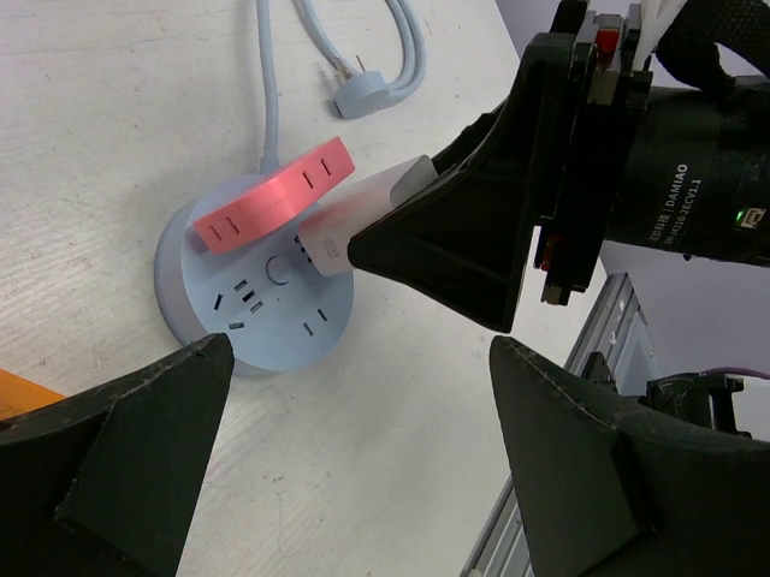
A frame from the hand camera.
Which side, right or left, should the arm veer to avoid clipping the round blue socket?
right
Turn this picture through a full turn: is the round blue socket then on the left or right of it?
left
